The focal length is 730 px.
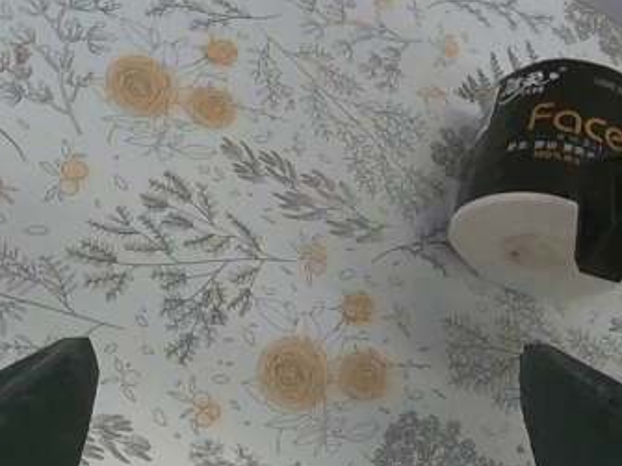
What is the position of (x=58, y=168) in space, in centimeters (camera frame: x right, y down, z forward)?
(-13.2, -3.4, 38.1)

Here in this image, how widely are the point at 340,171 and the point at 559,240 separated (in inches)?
5.24

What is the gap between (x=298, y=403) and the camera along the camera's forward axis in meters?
0.381

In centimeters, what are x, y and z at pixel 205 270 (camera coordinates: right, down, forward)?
(-5.6, 2.0, 38.9)

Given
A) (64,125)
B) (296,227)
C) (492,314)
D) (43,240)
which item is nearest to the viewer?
(43,240)

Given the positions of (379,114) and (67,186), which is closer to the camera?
(67,186)

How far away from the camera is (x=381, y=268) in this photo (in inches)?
16.87

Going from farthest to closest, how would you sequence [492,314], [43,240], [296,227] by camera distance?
1. [492,314]
2. [296,227]
3. [43,240]

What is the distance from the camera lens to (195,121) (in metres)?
0.420

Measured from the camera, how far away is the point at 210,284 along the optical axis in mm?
387

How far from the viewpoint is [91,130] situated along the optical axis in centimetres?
39.5

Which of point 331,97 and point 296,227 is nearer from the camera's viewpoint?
point 296,227

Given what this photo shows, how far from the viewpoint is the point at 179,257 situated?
1.269 ft

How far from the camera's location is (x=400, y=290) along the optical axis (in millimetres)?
427

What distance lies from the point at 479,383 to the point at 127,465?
206mm

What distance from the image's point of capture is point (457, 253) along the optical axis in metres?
0.452

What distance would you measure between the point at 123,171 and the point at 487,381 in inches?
9.45

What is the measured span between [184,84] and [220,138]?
38 millimetres

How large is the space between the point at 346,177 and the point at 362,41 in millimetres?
102

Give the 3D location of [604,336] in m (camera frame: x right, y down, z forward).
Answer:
(0.191, 0.068, 0.470)

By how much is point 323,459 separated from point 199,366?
81 millimetres

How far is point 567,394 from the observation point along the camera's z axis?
12.3 cm
